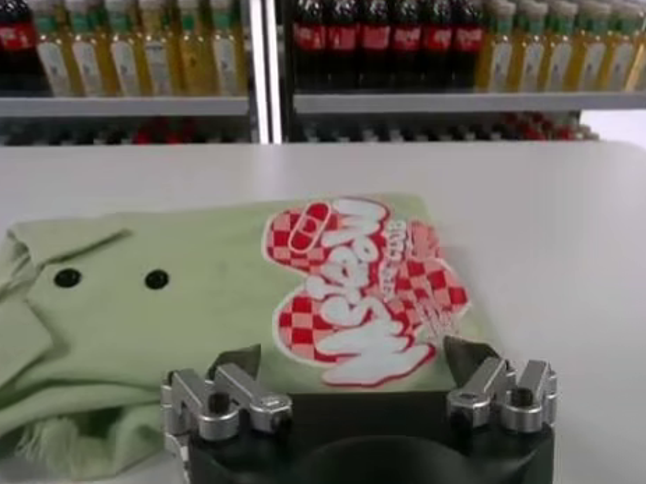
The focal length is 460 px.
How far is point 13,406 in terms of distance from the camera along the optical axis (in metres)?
0.206

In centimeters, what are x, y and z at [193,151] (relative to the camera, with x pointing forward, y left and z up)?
(54.3, 14.9, 10.4)

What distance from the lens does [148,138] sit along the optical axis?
1.143 meters

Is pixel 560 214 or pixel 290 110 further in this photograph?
pixel 290 110

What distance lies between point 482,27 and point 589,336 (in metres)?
0.940

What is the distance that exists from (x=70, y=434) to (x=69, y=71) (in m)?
1.017

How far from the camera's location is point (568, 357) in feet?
0.854

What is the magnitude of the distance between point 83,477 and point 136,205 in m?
0.270

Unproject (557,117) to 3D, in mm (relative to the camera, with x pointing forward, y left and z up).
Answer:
(1273, -660, 349)

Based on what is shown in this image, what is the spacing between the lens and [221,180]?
1.561 feet

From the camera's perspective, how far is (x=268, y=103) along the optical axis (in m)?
0.950

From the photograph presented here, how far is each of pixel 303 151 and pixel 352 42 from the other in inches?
22.93

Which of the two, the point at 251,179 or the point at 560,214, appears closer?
the point at 560,214

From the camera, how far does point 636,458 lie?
204 millimetres

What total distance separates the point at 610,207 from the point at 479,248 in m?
0.166

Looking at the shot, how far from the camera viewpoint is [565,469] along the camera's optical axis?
0.202 metres

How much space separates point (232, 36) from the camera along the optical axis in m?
1.000

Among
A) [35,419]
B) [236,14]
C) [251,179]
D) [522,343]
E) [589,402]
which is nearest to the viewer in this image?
[35,419]

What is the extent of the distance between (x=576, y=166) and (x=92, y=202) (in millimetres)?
508

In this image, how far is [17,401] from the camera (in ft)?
0.687

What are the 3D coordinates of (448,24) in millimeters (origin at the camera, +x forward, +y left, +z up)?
(1006, -276, 476)

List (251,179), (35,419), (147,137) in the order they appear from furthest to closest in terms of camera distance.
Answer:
(147,137) > (251,179) > (35,419)

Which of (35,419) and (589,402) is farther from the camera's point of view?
(589,402)
